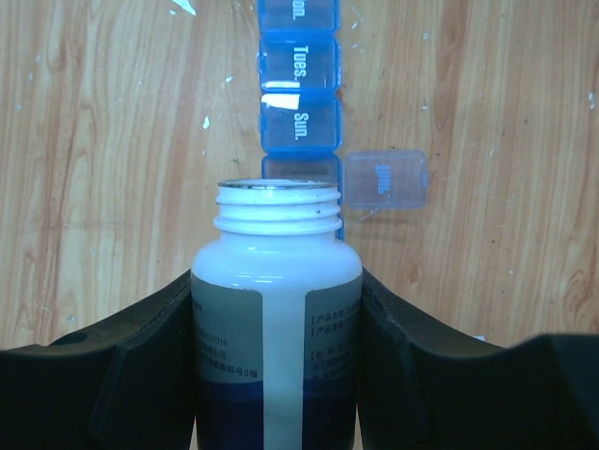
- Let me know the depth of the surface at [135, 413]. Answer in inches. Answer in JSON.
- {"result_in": 3.0}
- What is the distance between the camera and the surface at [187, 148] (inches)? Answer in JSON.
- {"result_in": 7.8}
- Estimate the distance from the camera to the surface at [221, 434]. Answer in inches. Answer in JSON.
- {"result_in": 3.8}
